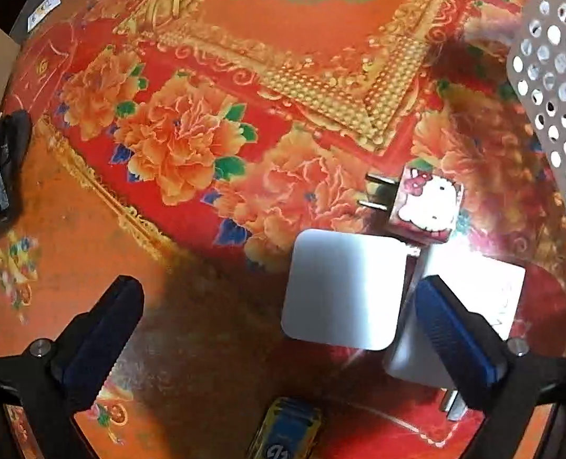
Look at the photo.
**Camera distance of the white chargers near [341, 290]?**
0.127 m.

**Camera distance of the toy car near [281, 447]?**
0.123 m.

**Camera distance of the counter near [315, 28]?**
0.193 m.

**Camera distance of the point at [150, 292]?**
0.178 m.

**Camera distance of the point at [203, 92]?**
0.198 m.

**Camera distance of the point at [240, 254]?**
0.173 m.

